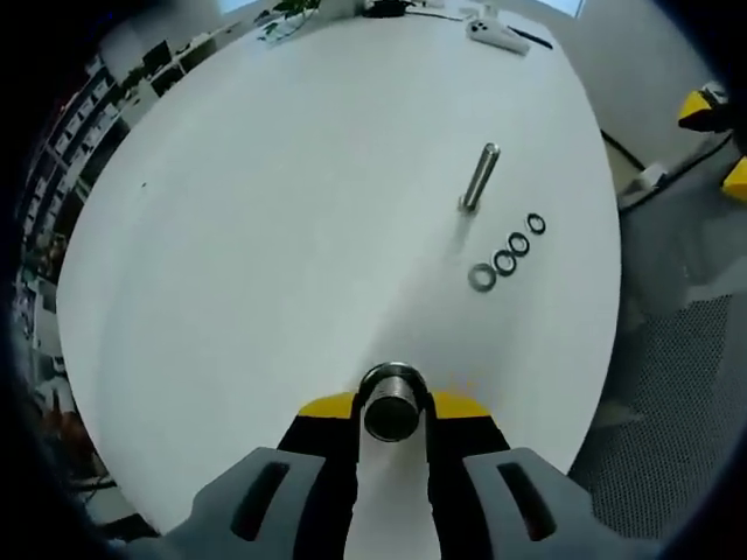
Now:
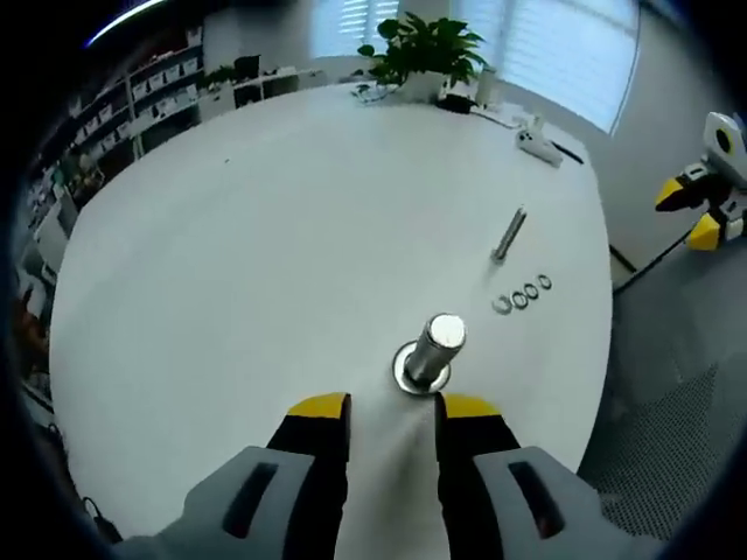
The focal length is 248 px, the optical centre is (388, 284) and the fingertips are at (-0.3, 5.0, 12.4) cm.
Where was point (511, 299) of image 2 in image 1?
[494, 265]
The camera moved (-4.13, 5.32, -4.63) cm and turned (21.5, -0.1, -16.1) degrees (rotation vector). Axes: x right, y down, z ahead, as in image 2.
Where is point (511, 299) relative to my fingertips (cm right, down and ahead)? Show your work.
Same point in image 1: (494, 265)
Lens distortion: small
With the camera's turn undone = (494, 265) rotated by (-21.5, 0.1, 16.1) degrees = (489, 392)
Parallax in y = 392 - 299 = 93 px
Pixels from centre = 392 - 284 = 108 px
Depth = (focal length * move down - pixels from centre * move ahead) / parallax = (248 * 5.32 - 108 * (-4.63)) / 93 = (1319.36 - (-500.04)) / 93 = 1819.4 / 93 = 19.6 cm
Right of the camera ~ 10.7 cm
Down from the camera ~ 1.3 cm
From the fingertips = (right, down, depth) - fingertips = (10.7, 1.3, 19.6) - (-0.3, 5.0, 12.4) = (11.0, -3.7, 7.2) cm
Between the fingers? no
